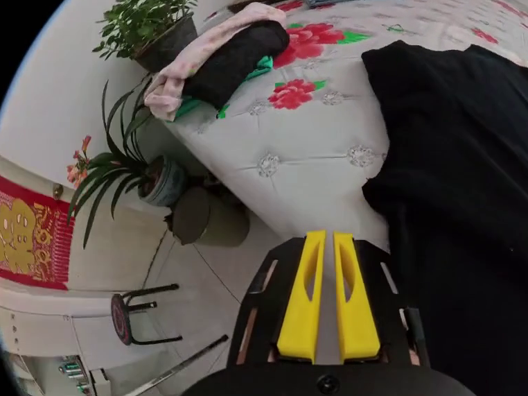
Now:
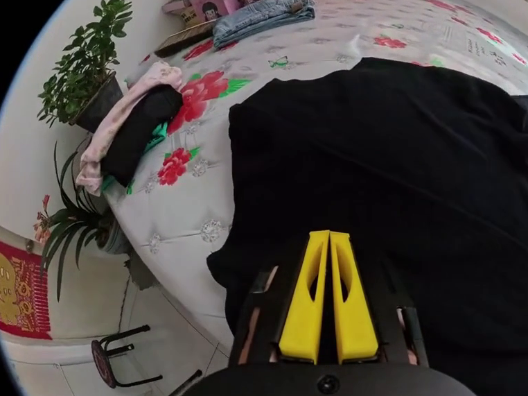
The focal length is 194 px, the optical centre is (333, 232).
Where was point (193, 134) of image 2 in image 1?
[314, 69]
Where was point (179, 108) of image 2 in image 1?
[285, 47]
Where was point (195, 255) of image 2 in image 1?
[338, 179]
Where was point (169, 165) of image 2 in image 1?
[284, 92]
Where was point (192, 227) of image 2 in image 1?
[332, 150]
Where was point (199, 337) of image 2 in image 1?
[233, 300]
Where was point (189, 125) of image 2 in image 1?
[305, 62]
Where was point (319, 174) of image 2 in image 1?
[472, 128]
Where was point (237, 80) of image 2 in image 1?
[353, 33]
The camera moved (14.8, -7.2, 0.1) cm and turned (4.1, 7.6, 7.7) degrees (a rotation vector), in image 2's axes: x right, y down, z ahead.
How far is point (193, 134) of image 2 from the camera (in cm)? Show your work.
Match in image 1: (314, 69)
Lens distortion: too large to triangulate
Depth ≈ 27.0 cm
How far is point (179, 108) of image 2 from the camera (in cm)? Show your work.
Match in image 1: (285, 47)
Lens distortion: too large to triangulate
Depth ≈ 28.3 cm
